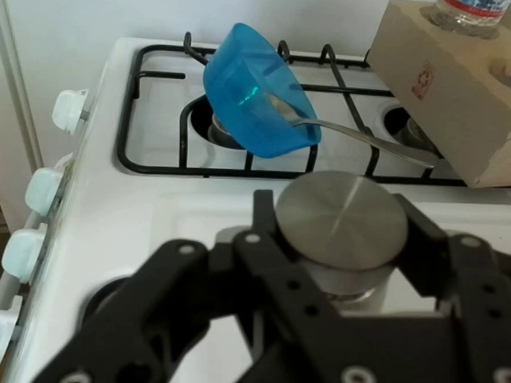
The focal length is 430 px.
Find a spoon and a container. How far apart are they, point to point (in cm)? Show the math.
Spoon: pixel (374, 140), depth ≈ 38.6 cm
Container: pixel (341, 219), depth ≈ 14.2 cm
Offset across the image ≈ 9.4 cm
Depth offset = 38.6 - 14.2 = 24.4 cm
Straight-line distance = √(offset across the image² + depth offset²) = √(9.4² + 24.4²) = 26.1 cm
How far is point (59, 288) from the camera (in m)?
0.273
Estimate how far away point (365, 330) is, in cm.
9.0
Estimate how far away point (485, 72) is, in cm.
35.9
